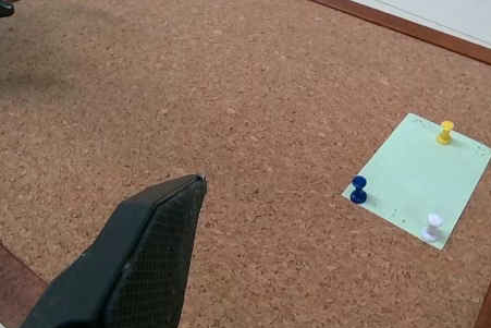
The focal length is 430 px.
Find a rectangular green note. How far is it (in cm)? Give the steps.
Position in the image: (418, 178)
Endpoints: (376, 152), (467, 200)
Size in pixels = sqrt((467 - 376)^2 + (200 - 152)^2) = 103 px
Real size: about 5.0 cm
Distance = focal length * real size / size in pixels = 430 * 5.0 / 103 = 20.9 cm
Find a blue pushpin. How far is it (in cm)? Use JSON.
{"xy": [358, 196], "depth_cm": 19.6}
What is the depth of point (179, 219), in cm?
8.3
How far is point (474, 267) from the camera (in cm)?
17.6
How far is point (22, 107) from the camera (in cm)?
22.9
